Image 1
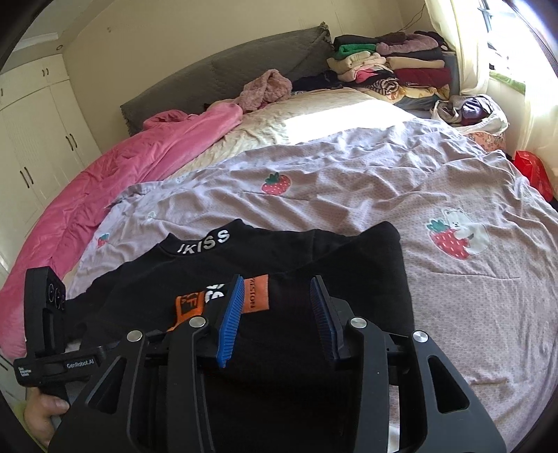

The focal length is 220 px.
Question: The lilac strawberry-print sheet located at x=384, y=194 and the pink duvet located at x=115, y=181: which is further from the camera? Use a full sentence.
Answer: As for the lilac strawberry-print sheet located at x=384, y=194 and the pink duvet located at x=115, y=181, the farther away is the pink duvet.

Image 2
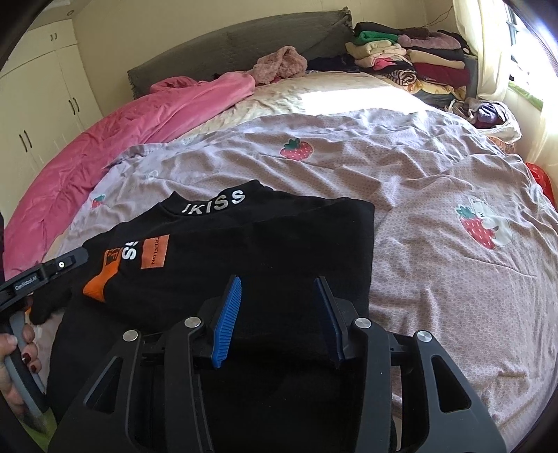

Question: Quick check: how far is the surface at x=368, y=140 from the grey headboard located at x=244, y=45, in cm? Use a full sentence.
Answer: Taking depth into account, the surface at x=368, y=140 and the grey headboard located at x=244, y=45 are 178.4 centimetres apart.

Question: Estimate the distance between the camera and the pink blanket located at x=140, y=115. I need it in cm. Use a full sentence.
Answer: The pink blanket located at x=140, y=115 lies at roughly 68.4 centimetres from the camera.

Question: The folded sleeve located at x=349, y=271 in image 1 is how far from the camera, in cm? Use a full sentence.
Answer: The folded sleeve located at x=349, y=271 in image 1 has a depth from the camera of 19.2 centimetres.

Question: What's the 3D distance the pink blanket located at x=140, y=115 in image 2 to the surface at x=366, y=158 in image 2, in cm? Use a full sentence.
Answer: The actual distance between the pink blanket located at x=140, y=115 in image 2 and the surface at x=366, y=158 in image 2 is close to 90.7 centimetres.

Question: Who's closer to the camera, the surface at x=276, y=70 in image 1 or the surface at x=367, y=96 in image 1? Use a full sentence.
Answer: Of the surface at x=276, y=70 in image 1 and the surface at x=367, y=96 in image 1, nearest the camera position is the surface at x=367, y=96 in image 1.

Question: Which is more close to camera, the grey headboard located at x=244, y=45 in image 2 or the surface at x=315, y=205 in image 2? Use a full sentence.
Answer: Comparing the grey headboard located at x=244, y=45 in image 2 with the surface at x=315, y=205 in image 2, the nearer to the camera is the surface at x=315, y=205 in image 2.

